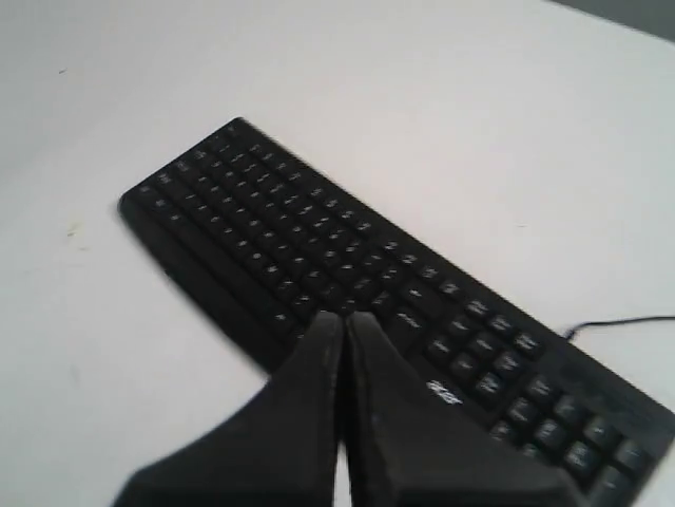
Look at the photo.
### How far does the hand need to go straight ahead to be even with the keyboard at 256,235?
Approximately 11.3 in.

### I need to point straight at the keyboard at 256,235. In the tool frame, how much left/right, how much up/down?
You'd move 2.4 in to the left and 2.9 in down.

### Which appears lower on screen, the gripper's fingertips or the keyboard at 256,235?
The gripper's fingertips are lower in the camera image.

